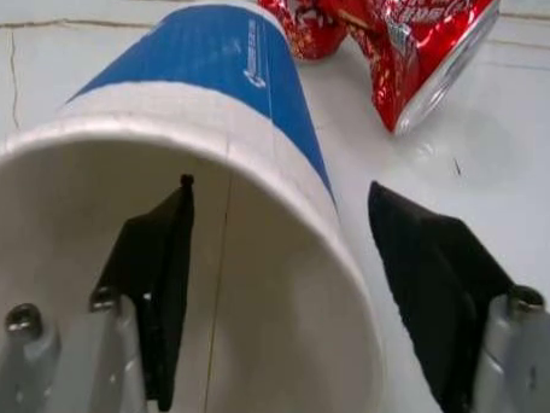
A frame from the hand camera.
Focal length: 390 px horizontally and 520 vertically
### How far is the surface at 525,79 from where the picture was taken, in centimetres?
Around 23 cm

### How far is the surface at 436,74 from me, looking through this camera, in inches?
Around 6 in

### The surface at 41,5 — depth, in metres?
Around 0.27 m

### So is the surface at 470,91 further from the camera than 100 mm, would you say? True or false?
True

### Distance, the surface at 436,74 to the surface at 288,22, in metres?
Around 0.09 m

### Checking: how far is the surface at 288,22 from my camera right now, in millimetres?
Around 218 mm

